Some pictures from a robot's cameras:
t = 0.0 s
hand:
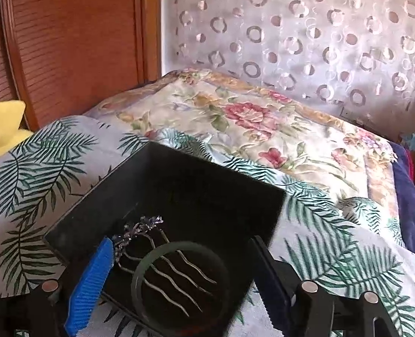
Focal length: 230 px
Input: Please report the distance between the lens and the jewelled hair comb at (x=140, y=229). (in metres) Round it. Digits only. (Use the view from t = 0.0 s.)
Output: 0.2
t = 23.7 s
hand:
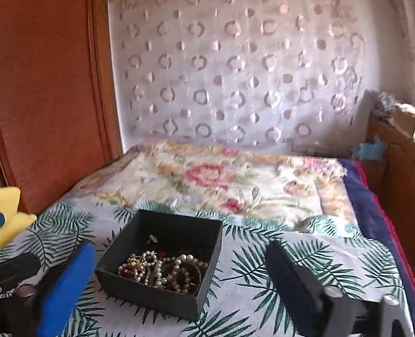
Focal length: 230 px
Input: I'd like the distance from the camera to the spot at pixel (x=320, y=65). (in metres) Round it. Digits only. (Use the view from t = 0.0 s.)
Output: 1.6
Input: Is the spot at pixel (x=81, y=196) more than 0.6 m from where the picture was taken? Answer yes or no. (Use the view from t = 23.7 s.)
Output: Yes.
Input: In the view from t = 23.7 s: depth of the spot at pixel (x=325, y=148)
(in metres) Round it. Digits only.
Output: 1.9
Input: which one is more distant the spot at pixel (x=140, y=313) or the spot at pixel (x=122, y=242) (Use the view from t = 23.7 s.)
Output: spot at pixel (x=122, y=242)
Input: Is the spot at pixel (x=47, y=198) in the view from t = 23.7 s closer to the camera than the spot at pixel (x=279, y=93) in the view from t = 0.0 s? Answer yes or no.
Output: Yes.
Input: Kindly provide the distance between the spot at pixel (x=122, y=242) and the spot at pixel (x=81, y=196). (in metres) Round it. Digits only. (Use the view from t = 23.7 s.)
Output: 0.7
